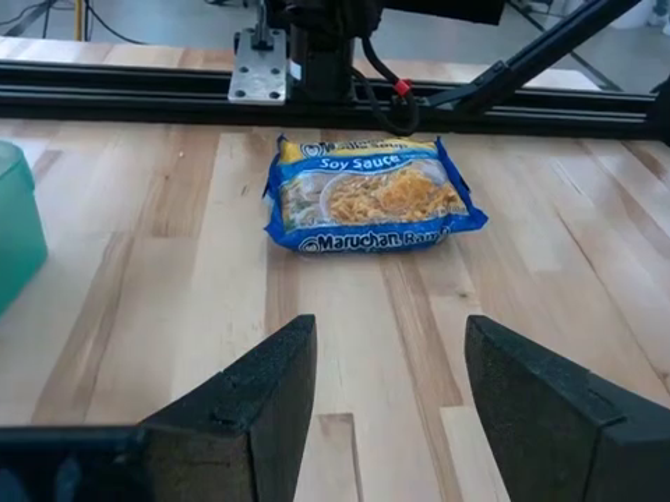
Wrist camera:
Q: Find the distance between the spot at pixel <667, 110> and the camera.
A: Around 44.0 centimeters
Q: Kindly provide the distance between the spot at pixel <53, 216> and the spot at pixel <524, 201>.
A: Around 34.5 centimeters
Q: From where this photo was taken, how far away is the spot at pixel <524, 201>?
A: Around 36.1 centimeters
Q: Does the camera see the spot at pixel <367, 35> at a greater distance than the spot at pixel <589, 116>? Reply YES or NO.
A: NO
Q: In three-dimensional space, how far apart are the spot at pixel <633, 184> and the spot at pixel <667, 110>?
A: Around 11.7 centimeters
